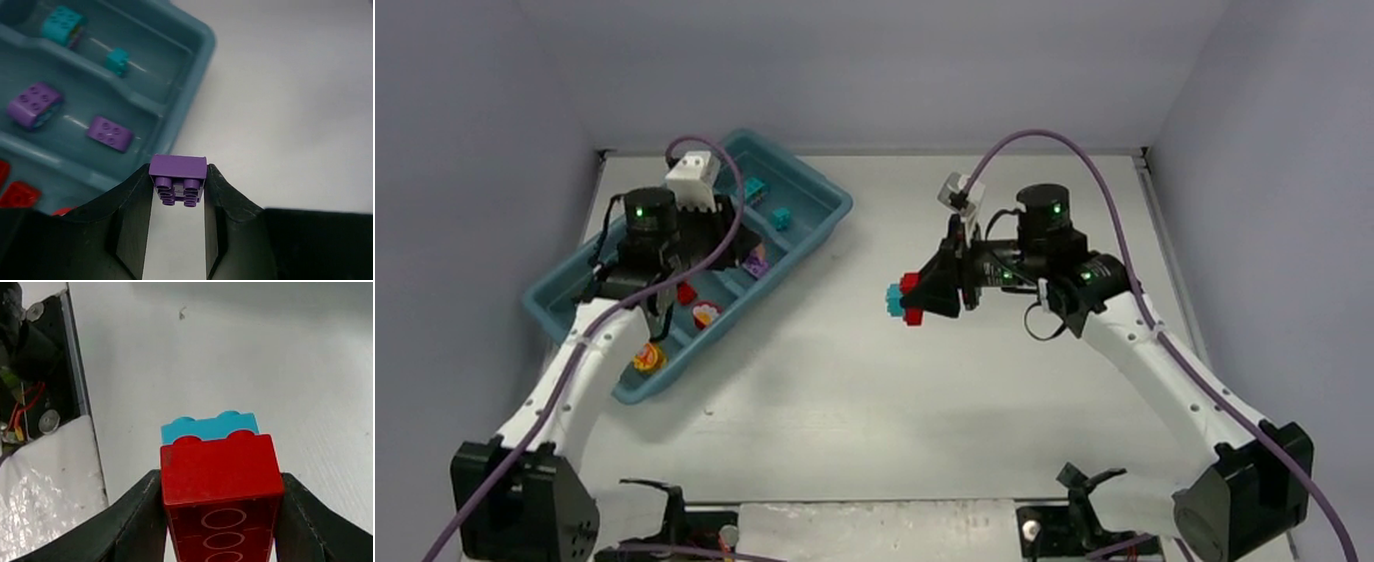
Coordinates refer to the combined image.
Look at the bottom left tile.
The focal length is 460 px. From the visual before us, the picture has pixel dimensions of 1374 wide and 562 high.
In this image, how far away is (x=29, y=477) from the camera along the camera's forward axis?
0.537 m

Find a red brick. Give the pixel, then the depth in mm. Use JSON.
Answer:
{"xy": [222, 517], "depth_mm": 128}

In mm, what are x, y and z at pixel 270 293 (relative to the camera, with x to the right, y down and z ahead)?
(89, -136, 480)

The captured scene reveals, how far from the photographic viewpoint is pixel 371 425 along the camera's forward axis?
0.384 meters

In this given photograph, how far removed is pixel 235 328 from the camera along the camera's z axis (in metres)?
0.484

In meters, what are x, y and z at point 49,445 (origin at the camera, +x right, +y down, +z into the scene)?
(-0.157, 0.027, 0.541)

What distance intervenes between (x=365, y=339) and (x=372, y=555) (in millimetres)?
377

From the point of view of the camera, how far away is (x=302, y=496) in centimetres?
11.4

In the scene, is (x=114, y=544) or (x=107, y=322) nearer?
(x=114, y=544)

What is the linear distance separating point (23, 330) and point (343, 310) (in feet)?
1.124

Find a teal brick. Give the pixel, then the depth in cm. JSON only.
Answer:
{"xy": [210, 428], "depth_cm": 14.5}

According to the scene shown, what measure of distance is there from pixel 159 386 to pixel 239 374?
9.2cm

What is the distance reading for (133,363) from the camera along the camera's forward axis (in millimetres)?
529

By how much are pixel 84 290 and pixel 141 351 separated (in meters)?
0.149

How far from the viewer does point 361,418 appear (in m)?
0.390

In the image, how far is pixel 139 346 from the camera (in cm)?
53.5

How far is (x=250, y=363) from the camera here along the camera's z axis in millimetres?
460

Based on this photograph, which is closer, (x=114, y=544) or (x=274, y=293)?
(x=114, y=544)

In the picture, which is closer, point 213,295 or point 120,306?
point 213,295
